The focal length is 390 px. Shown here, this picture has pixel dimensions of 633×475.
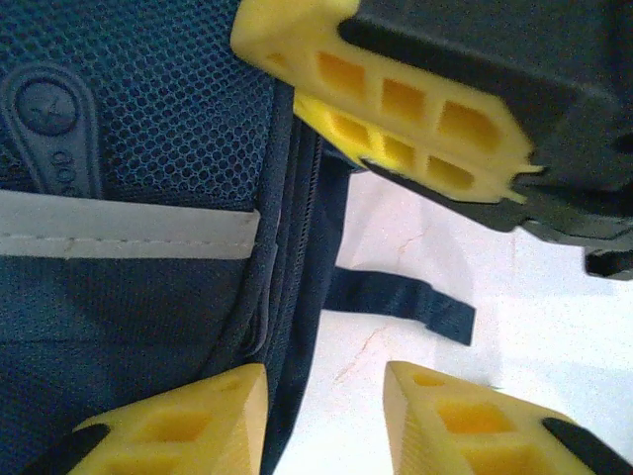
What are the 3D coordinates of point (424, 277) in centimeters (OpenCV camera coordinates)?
(6.4, 2.5, 23.3)

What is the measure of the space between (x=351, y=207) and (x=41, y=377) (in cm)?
16.5

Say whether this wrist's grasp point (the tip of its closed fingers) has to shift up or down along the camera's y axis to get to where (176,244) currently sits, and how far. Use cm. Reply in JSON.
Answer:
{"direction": "up", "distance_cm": 3.3}

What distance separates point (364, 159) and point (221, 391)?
6.0cm

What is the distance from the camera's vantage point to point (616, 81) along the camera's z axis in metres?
0.04

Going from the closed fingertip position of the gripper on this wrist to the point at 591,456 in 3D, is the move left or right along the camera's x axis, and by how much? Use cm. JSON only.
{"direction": "right", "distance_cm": 3.7}

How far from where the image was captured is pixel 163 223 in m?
0.07

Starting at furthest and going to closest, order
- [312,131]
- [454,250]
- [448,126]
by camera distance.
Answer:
[454,250], [312,131], [448,126]

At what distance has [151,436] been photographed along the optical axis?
0.06 meters

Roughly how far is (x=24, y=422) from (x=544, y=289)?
0.31 m

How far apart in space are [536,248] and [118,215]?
0.982ft

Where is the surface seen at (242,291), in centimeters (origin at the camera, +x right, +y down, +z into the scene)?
(-1.6, 1.2, 8.5)

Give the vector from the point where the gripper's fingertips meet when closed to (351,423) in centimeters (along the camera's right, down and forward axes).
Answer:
(1.6, 6.0, 10.1)

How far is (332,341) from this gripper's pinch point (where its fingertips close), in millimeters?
105

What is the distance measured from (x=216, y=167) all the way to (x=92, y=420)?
50 mm

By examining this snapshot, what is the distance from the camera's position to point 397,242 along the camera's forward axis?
0.23 meters

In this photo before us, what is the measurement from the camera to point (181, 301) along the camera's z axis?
0.258ft

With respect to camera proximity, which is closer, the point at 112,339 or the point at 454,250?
the point at 112,339

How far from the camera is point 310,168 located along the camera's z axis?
101 millimetres

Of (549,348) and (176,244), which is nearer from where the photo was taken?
(176,244)

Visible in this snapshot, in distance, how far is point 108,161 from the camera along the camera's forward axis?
68 millimetres

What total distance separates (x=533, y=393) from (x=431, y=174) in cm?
25.4

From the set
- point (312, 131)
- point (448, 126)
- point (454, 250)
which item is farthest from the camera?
point (454, 250)

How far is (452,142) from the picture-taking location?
0.07 m

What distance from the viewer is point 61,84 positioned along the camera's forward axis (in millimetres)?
61

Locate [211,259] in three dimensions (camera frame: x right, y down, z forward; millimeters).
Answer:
(-22, 5, 79)

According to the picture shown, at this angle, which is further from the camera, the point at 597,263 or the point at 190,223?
the point at 597,263
